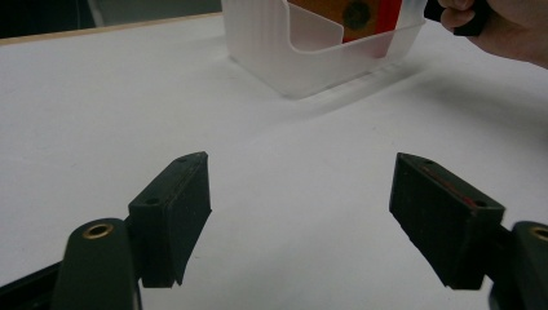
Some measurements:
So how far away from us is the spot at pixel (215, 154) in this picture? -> About 8.4 inches.
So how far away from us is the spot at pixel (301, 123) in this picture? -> About 10.0 inches.
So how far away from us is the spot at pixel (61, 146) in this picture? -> About 8.1 inches.
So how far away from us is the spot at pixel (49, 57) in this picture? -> About 11.7 inches.
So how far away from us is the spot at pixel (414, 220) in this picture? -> About 3.5 inches.
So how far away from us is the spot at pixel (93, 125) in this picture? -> About 8.9 inches.
